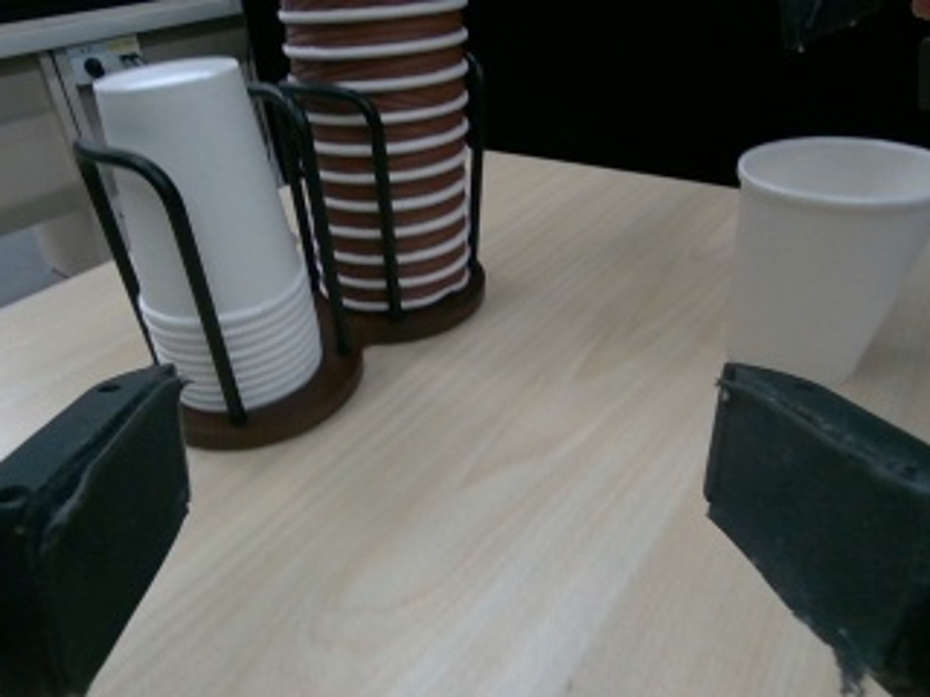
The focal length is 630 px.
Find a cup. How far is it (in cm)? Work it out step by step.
Pixel: (812, 312)
Edge pixels: (840, 380), (856, 137)
Size in the image = sqrt((856 - 840)**2 + (380 - 137)**2) = 244 px
Physical size ~ 10.5 cm
Depth = focal length * physical size / size in the image = 630 * 10.5 / 244 = 27.1 cm
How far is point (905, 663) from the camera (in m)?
0.064
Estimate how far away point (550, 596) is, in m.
0.204
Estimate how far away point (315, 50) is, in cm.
27.3
